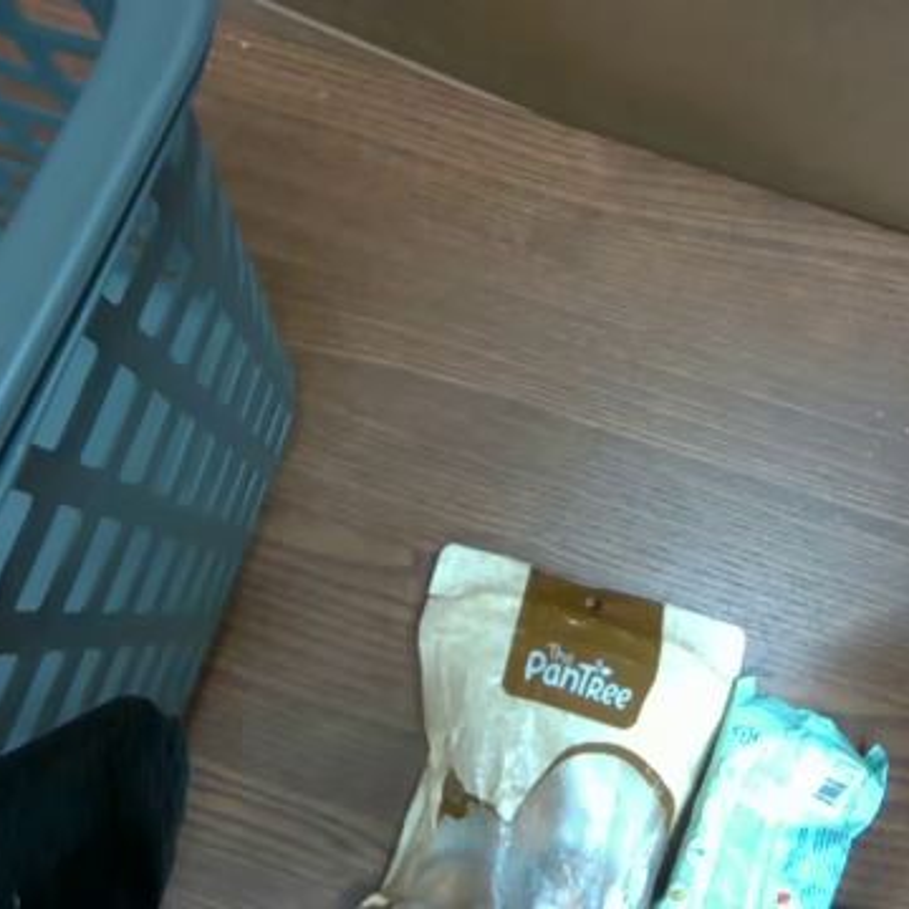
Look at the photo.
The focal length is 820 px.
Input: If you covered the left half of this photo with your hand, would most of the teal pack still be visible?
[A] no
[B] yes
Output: [B]
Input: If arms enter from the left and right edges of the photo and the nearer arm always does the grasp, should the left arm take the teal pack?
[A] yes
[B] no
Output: [B]
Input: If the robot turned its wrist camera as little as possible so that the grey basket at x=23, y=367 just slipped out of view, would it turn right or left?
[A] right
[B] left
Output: [A]
